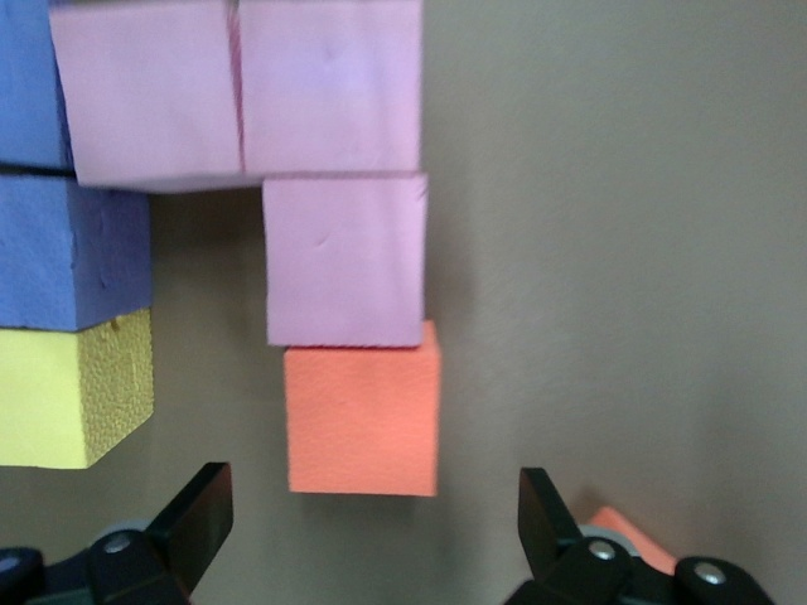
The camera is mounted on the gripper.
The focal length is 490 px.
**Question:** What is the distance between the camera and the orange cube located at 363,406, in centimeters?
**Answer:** 18.8

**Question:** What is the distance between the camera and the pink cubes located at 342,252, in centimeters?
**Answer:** 17.8

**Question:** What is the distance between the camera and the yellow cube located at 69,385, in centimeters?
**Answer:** 19.2

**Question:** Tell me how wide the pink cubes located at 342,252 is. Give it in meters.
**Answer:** 0.058

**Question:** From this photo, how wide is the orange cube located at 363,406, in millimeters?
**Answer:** 59

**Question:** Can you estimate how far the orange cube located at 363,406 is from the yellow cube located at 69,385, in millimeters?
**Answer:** 118

